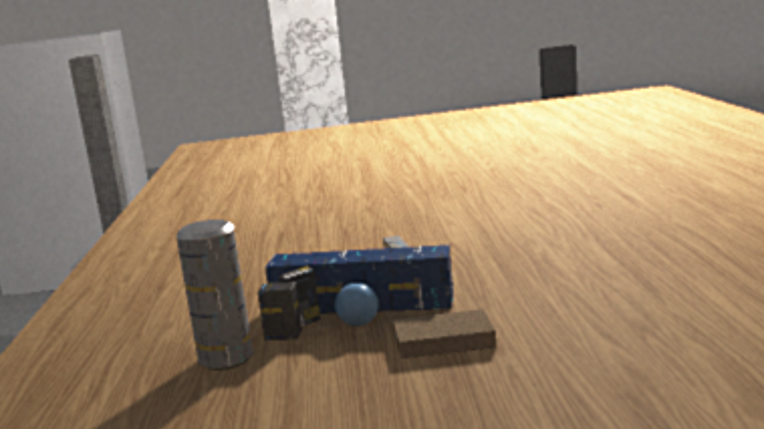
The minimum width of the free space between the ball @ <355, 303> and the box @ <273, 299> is 3.7 centimeters.
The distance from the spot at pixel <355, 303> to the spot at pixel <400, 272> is 6.5 centimeters.
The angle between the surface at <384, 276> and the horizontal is 90°.
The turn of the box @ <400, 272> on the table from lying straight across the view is 7°.
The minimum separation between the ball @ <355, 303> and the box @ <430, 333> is 2.8 centimeters.
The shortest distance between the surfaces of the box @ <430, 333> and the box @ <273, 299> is 9.5 centimeters.
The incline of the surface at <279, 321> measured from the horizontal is 90°.
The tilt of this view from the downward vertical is 75°.
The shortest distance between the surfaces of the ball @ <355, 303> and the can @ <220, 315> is 9.2 centimeters.
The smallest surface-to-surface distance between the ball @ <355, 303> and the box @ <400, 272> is 1.0 centimeters.
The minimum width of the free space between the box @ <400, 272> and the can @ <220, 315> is 8.1 centimeters.
